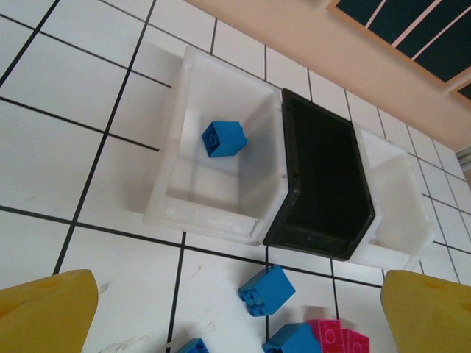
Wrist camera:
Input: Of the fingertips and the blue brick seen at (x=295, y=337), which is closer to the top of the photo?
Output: the fingertips
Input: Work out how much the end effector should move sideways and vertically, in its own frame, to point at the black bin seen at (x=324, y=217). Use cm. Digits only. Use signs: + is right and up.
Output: [12.0, -15.0]
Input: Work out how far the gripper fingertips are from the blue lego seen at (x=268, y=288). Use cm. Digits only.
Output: 19.9
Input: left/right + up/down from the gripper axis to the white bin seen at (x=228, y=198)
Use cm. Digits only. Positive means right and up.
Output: [-0.9, -9.9]
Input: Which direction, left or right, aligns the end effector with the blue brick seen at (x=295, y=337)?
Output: right
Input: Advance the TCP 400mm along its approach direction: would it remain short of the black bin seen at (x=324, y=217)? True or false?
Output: false
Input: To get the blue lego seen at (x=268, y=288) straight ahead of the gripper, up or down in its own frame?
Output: down
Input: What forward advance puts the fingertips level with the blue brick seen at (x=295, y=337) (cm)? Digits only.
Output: 10.6
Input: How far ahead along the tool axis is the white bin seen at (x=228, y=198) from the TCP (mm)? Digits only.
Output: 224
